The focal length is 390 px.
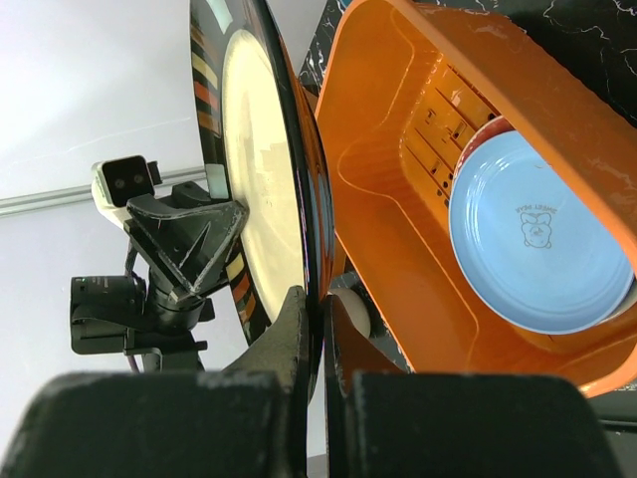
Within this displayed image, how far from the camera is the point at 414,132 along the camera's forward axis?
0.54 metres

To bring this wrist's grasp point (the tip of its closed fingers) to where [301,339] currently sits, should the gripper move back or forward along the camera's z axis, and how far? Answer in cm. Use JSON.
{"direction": "back", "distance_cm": 5.7}

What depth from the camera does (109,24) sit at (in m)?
0.58

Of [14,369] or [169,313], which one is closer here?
[169,313]

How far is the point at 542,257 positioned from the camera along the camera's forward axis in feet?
1.28

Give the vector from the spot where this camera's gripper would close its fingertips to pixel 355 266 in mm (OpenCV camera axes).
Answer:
(43, 9, 337)

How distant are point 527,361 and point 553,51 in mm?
319

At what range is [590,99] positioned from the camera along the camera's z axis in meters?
0.32

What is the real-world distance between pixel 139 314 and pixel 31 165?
2.115 ft

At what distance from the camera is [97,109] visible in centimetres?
72.3

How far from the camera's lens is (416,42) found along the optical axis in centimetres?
43.5

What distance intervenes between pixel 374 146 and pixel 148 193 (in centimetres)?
32.4

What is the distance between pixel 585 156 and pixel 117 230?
0.98 meters

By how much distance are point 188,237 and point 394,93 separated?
327 millimetres

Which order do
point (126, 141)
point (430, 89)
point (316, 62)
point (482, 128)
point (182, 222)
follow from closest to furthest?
1. point (182, 222)
2. point (482, 128)
3. point (430, 89)
4. point (316, 62)
5. point (126, 141)

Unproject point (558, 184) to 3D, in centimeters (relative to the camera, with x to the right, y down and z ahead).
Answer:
(21.8, -5.4, 35.7)

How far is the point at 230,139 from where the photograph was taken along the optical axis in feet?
0.85

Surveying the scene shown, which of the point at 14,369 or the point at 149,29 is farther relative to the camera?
the point at 14,369

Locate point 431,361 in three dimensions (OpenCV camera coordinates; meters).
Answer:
(0.121, 0.132, 0.433)

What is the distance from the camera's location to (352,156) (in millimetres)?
544

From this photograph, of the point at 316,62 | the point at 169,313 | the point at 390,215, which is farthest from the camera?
the point at 316,62

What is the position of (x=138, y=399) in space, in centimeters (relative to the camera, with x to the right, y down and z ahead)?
(-1.5, 1.3, 3.2)

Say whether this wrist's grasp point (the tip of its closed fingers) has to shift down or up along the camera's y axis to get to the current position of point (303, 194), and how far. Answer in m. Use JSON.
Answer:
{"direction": "up", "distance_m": 0.032}

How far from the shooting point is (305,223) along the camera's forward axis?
107mm

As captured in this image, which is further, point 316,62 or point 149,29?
point 316,62

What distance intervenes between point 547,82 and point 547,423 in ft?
1.14

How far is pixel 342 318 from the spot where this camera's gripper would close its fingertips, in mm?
43
